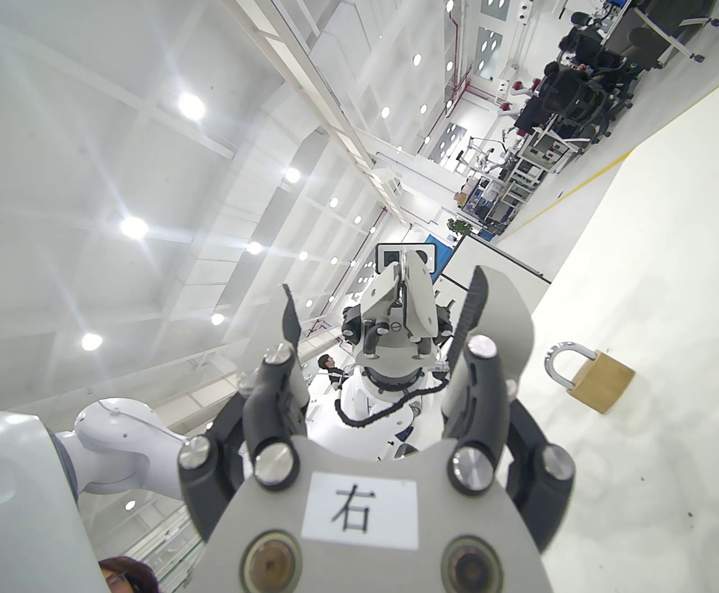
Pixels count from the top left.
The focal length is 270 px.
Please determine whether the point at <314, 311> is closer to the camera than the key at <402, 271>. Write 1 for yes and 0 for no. 0
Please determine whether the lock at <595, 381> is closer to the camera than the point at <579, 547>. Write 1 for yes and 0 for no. 0
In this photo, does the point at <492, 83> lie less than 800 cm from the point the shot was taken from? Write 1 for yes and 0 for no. 1
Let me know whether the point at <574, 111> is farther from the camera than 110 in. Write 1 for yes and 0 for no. 1
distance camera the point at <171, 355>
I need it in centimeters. 382.6 cm from the camera.
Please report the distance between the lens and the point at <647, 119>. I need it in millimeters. The depth is 2248 mm.
